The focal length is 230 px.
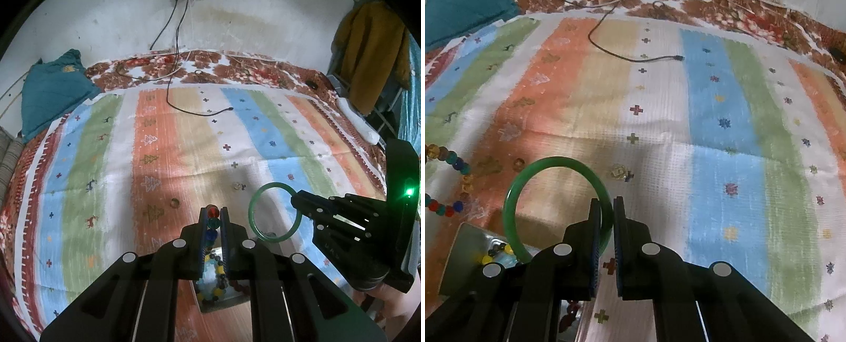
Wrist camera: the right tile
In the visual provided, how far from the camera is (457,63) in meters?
0.403

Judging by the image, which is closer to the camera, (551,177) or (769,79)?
(551,177)

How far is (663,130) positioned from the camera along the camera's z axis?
321 millimetres

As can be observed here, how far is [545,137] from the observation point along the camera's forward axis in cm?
30.7

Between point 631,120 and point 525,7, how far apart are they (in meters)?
0.630

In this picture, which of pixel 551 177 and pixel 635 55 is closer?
pixel 551 177

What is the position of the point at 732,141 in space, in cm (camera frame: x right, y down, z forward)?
(14.7, -4.2, 32.1)

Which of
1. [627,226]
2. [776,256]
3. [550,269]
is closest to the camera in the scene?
[550,269]

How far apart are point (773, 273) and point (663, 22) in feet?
1.984

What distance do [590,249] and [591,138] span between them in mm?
245

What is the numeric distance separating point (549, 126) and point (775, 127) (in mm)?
383

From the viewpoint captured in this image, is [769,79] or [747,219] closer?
[747,219]

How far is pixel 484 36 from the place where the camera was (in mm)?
442

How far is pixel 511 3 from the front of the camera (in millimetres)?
529

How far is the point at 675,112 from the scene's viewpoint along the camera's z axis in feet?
1.129

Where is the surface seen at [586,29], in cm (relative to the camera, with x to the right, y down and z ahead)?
(-11.3, -34.2, 46.7)

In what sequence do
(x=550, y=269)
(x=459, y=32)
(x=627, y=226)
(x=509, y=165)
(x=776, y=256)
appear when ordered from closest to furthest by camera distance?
1. (x=550, y=269)
2. (x=627, y=226)
3. (x=776, y=256)
4. (x=509, y=165)
5. (x=459, y=32)

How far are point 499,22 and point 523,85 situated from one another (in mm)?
386

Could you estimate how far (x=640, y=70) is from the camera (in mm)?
396

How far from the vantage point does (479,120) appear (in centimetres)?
30.9

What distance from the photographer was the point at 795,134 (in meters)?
0.348

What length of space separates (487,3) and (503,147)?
62.0 cm

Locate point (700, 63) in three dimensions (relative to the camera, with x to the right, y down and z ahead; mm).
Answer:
(140, -219, 423)
